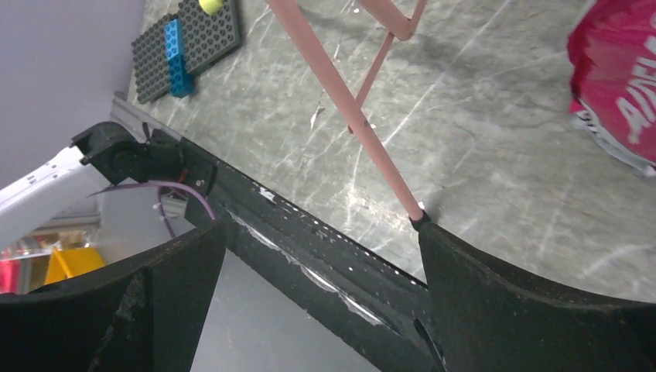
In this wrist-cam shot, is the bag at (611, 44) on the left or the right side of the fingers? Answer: Right, as far as I can tell.
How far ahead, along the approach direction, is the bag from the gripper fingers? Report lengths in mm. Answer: About 61 millimeters, forward only.
